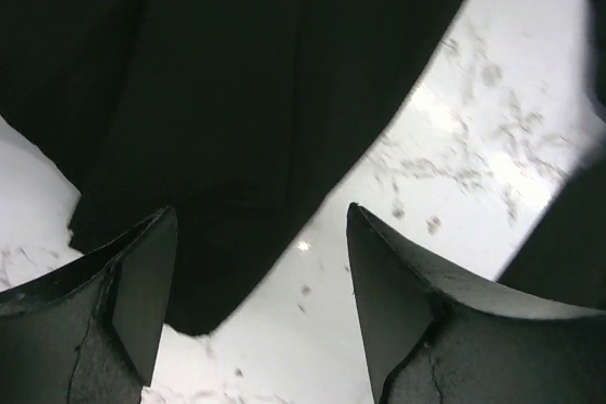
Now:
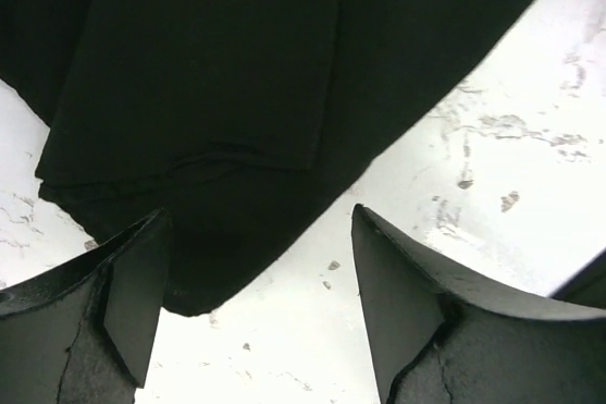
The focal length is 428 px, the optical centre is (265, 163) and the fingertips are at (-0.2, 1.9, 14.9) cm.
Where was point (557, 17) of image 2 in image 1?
[441, 89]
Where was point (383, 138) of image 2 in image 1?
[332, 180]
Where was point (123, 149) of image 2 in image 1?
[140, 202]
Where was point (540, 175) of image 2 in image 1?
[452, 203]
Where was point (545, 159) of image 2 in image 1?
[453, 190]
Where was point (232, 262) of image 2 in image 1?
[224, 289]
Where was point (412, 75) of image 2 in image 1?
[347, 133]
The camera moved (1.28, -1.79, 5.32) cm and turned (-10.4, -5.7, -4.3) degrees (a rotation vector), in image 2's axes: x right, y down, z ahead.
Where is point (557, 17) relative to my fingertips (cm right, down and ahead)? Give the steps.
Match in image 1: (441, 89)
Lens distortion: small
Corrected for the turn = (441, 89) rotated by (10.4, 5.7, 4.3) degrees = (512, 16)
Disparity in x = 512 − 557 = -45 px
Pixels from centre = 512 − 265 = 247 px
Depth = (focal length × move right − pixels from centre × move ahead) / disparity = (428 × 1.28 − 247 × 5.32) / (-45) = (547.84 − 1314.04) / (-45) = -766.2 / (-45) = 17.0 cm
Right of the camera ≈ 11.8 cm
Down from the camera ≈ -5.9 cm
Offset = (right, down, depth) − fingertips = (11.8, -5.9, 17.0) − (-0.2, 1.9, 14.9) = (12.0, -7.8, 2.1) cm
Is that point where the fingertips would close? no
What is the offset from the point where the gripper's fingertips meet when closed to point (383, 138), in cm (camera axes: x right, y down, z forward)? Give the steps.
Match in image 1: (332, 180)
Lens distortion: small
Corrected for the turn = (332, 180) rotated by (10.4, 5.7, 4.3) degrees = (379, 108)
Disparity in y = 108 − 138 = -30 px
Pixels from centre = 108 − 163 = -55 px
Depth = (focal length × move down − pixels from centre × move ahead) / disparity = (428 × (-1.79) − (-55) × 5.32) / (-30) = (-766.12 − (-292.6)) / (-30) = -473.52 / (-30) = 15.8 cm
Right of the camera = (x − centre x) × depth / focal length = (383 − 265) × 15.8 / 428 = 4.4 cm
Down from the camera = (y − centre y) × depth / focal length = (138 − 163) × 15.8 / 428 = -0.9 cm
Offset = (right, down, depth) − fingertips = (4.4, -0.9, 15.8) − (-0.2, 1.9, 14.9) = (4.6, -2.8, 0.9) cm
Is that point where the fingertips would close? no
